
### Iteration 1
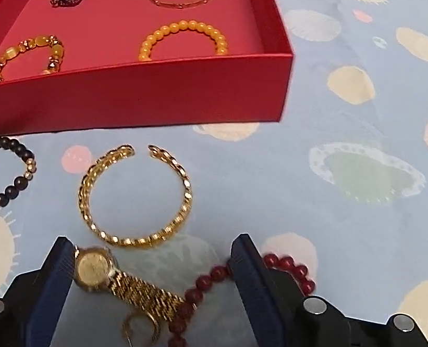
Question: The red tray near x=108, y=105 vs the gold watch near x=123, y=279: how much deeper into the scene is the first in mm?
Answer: 25 millimeters


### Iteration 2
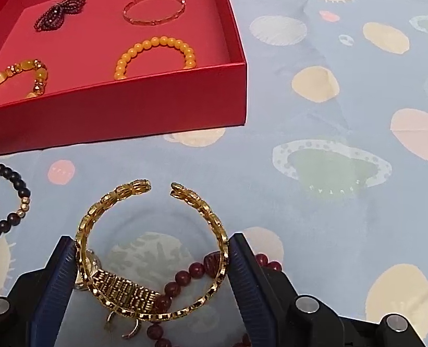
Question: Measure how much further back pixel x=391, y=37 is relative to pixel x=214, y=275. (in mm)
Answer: 88 millimeters

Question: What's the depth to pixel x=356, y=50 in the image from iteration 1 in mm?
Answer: 217 millimeters

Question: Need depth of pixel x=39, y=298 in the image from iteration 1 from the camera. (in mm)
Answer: 75 millimeters


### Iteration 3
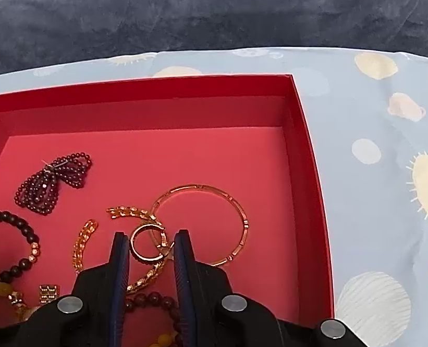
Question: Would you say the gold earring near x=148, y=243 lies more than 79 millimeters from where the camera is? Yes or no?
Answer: Yes

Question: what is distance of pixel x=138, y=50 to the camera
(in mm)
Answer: 686 millimeters

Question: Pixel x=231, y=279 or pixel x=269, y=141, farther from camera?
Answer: Pixel x=269, y=141

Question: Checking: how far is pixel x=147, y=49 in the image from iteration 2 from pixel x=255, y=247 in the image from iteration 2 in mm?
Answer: 176 millimeters

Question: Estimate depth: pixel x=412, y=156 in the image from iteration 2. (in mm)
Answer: 181 millimeters

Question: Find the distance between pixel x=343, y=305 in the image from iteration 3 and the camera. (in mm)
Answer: 162 millimeters

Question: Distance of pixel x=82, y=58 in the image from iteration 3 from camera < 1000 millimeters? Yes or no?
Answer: Yes

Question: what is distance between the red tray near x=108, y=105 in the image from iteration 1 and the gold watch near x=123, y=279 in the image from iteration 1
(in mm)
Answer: 92 millimeters

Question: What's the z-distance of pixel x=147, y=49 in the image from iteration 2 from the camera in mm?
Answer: 243 millimeters

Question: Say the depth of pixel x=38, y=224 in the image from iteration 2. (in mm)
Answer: 173 millimeters

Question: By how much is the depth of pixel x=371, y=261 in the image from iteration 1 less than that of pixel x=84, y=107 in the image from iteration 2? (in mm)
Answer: 27 millimeters

